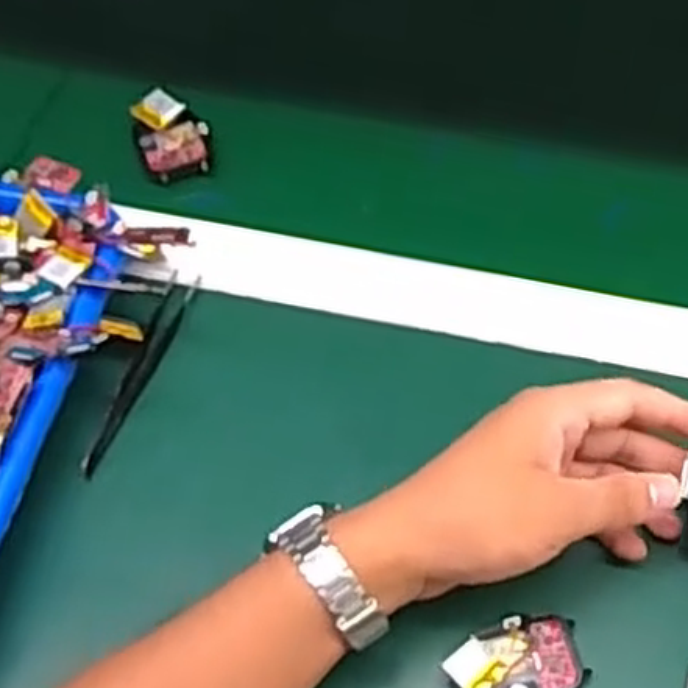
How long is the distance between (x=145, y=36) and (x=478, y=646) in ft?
3.832

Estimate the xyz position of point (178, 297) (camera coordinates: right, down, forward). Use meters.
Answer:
(-0.078, -0.021, 0.544)

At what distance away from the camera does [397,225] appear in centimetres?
59.8

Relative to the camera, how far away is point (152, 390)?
522 millimetres

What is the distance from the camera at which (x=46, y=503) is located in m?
0.481

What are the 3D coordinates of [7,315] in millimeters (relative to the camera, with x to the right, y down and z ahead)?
(-148, -10, 512)

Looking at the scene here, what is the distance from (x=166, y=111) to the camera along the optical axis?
0.612 metres

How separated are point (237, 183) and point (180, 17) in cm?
88.1

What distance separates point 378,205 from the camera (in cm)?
59.5

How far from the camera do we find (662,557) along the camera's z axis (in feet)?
1.437

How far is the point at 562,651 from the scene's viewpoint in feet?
1.348

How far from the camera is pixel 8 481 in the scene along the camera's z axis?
1.535ft

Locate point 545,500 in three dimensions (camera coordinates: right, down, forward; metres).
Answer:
(0.075, 0.058, 0.379)

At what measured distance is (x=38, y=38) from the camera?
4.687 feet
